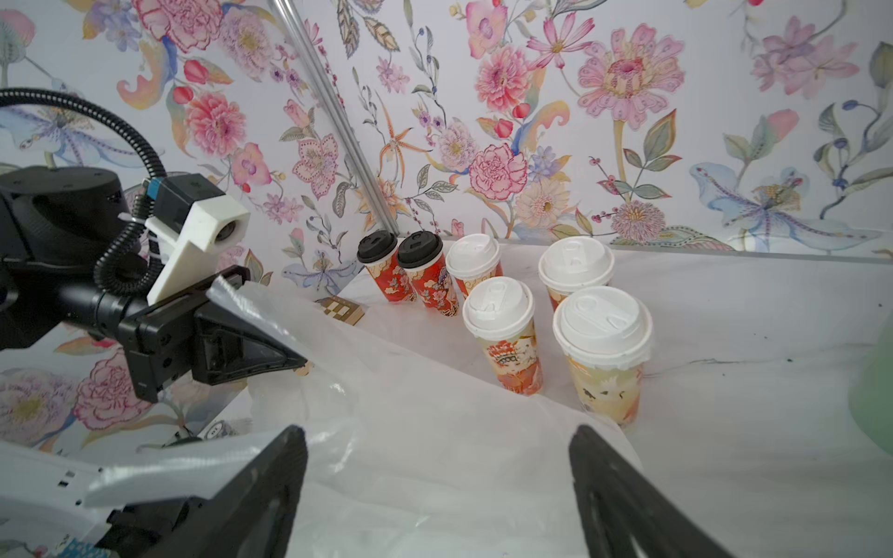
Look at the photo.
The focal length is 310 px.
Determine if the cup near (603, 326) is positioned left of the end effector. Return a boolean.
False

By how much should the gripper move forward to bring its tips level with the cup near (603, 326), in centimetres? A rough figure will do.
18 centimetres.

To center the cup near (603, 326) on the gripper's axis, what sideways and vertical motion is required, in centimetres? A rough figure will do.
Right by 16 centimetres; down by 9 centimetres.

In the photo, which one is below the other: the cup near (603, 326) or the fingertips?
The fingertips.

